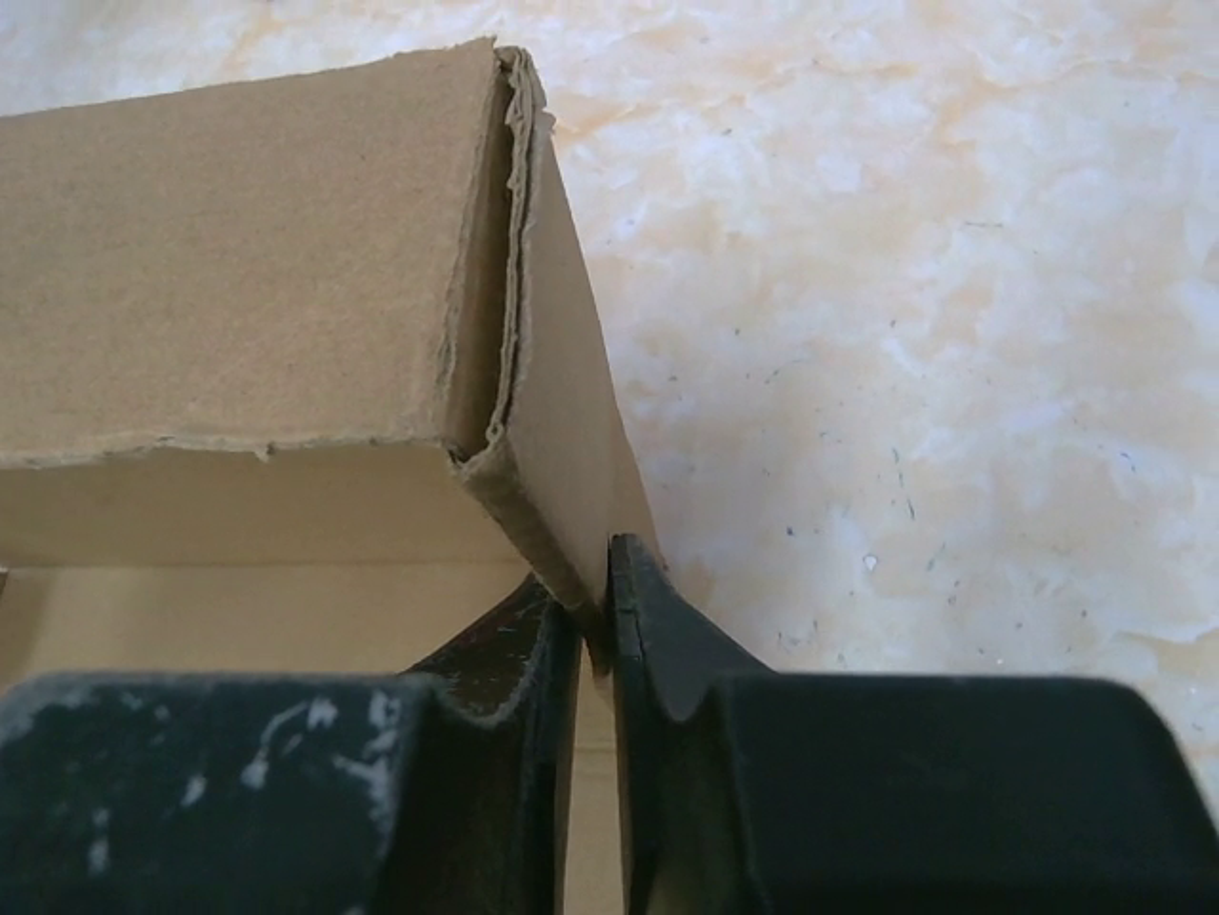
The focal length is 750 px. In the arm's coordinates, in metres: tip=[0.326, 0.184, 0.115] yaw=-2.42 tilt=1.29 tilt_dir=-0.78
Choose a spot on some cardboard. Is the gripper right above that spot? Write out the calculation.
Cardboard: pixel (311, 410)
Going straight down, the gripper lands at: (590, 564)
Error right in the picture ≈ -0.007 m
Error up in the picture ≈ -0.006 m, after correcting for the viewing angle (in raw pixels, the point is above the landing spot)
Picture right, in the arm's axes = (cos(yaw), sin(yaw)) = (cos(-2.42), sin(-2.42)) = (-0.751, -0.661)
Picture up, in the arm's axes = (-sin(yaw), cos(yaw)) = (0.661, -0.751)
Move = error right × picture right + error up × picture up = -0.007 × (-0.751, -0.661) + (-0.006) × (0.661, -0.751) = (0.001, 0.009) m
Goal = tip + move = (0.326, 0.184) + (0.001, 0.009) = (0.327, 0.193) m
Distance to move = √(0.001² + 0.009²) = 0.009 m
Lined up (within 0.02 m)? 0.009 < 0.02, so yes
